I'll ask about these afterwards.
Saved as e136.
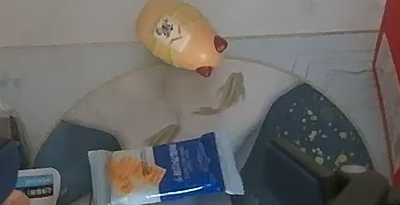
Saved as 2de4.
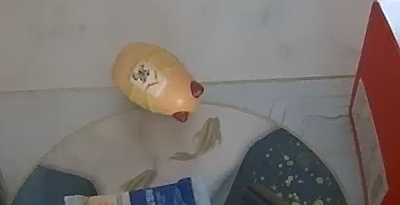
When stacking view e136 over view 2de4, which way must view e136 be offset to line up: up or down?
down
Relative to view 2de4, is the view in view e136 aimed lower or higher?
lower
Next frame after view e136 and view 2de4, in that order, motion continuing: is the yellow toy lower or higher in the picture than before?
lower
